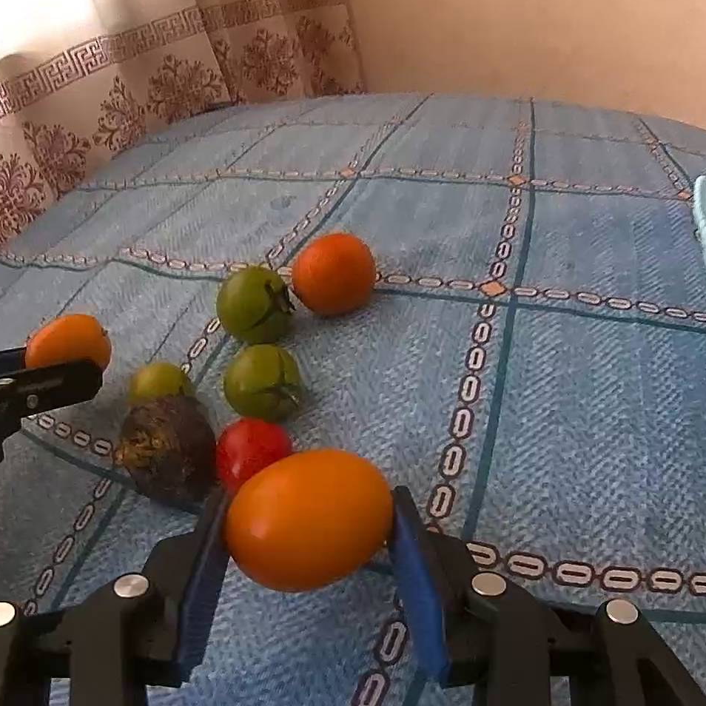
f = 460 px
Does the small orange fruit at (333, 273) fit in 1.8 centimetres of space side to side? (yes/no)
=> no
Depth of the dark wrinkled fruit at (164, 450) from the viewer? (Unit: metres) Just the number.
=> 0.144
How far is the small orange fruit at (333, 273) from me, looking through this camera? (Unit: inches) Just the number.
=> 7.5
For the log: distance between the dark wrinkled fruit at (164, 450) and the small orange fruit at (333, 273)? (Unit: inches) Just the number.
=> 4.0
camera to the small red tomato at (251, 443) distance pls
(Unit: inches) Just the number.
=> 5.7
